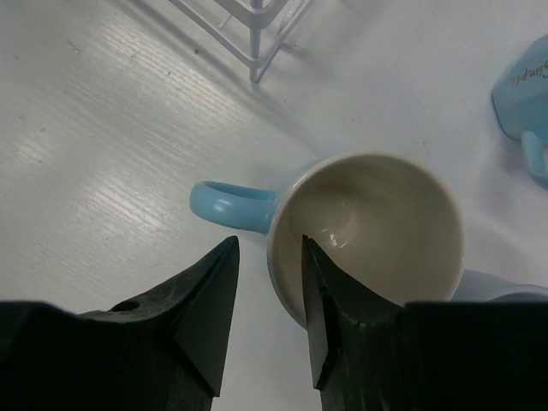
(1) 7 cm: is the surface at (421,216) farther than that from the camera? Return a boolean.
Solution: true
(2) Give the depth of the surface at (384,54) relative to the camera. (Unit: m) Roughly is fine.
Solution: Around 0.23 m.
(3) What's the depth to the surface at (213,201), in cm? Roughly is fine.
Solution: Its depth is about 14 cm.
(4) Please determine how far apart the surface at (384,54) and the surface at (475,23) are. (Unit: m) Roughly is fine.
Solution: Roughly 0.07 m in a straight line.
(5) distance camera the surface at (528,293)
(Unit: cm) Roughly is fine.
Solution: The camera is 16 cm from the surface at (528,293).
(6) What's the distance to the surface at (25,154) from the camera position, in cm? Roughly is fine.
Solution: I'd estimate 21 cm.
